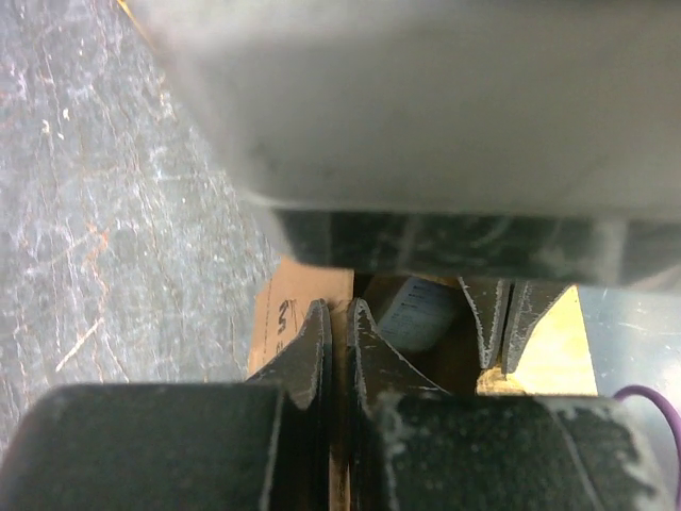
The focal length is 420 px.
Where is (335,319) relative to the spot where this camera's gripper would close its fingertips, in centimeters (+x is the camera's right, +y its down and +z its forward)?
(-0.2, 0.1, -2.0)

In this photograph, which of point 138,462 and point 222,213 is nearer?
point 138,462

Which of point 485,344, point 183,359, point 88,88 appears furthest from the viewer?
point 88,88

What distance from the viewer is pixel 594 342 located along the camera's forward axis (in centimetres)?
36.4

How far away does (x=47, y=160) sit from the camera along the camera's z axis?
41.5 cm

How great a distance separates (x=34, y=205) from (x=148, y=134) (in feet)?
0.446

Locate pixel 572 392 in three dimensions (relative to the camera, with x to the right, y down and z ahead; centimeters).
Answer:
(9.0, 5.4, 16.5)

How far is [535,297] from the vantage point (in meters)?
0.127

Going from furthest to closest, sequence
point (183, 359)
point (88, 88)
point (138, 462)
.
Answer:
point (88, 88) → point (183, 359) → point (138, 462)

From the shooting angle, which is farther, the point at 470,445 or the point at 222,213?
the point at 222,213

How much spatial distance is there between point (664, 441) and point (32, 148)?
65.1 centimetres

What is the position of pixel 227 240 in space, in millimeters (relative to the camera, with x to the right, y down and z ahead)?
(-113, -16, 396)

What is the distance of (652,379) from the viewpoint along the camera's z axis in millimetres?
358

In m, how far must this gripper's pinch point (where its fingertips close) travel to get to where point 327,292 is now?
0.008

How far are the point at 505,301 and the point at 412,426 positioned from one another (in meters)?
0.111

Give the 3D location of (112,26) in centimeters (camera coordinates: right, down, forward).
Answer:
(-23.9, -23.5, 42.0)

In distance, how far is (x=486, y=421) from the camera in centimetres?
3.2

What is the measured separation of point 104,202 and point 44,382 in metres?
0.184

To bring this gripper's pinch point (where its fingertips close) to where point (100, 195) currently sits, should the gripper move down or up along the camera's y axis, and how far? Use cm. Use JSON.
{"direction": "up", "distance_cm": 7.9}

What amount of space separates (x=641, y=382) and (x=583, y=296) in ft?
0.288

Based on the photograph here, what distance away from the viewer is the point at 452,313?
0.229m

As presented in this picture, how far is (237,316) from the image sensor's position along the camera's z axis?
391 mm

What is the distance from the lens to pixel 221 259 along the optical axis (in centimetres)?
39.5

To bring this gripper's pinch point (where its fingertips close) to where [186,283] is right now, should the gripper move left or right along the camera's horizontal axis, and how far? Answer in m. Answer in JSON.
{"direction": "left", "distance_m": 0.150}

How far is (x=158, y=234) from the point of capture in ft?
1.317

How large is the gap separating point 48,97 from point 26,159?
6.7 cm
